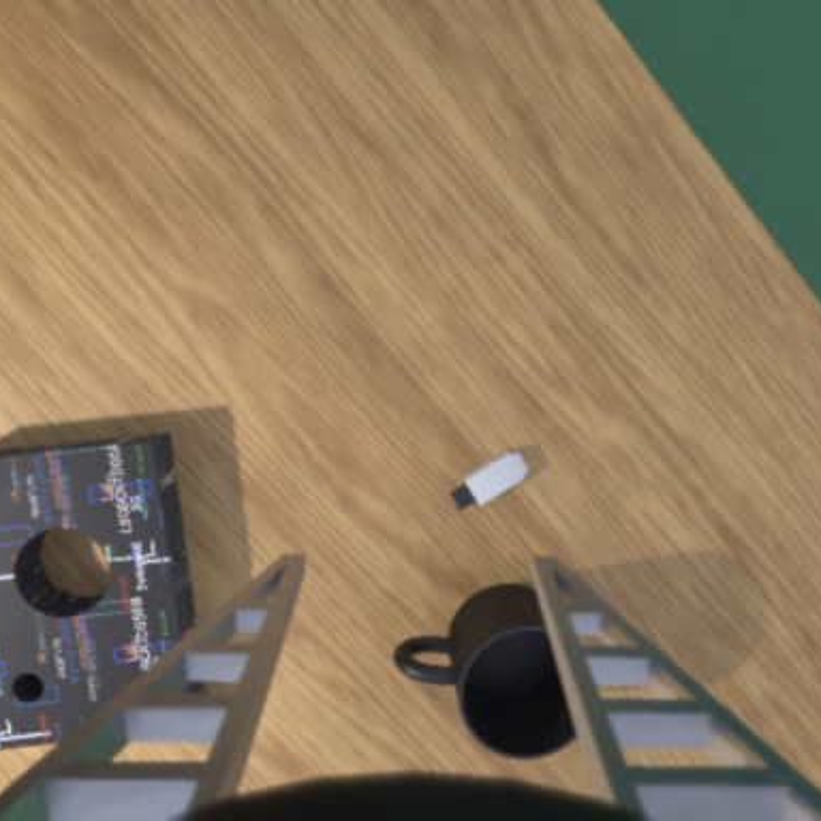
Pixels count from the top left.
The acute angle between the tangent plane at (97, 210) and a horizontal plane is 0 deg.
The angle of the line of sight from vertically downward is 7 deg.
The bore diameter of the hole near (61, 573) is 5.1 cm.
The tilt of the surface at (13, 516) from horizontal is 0 deg.
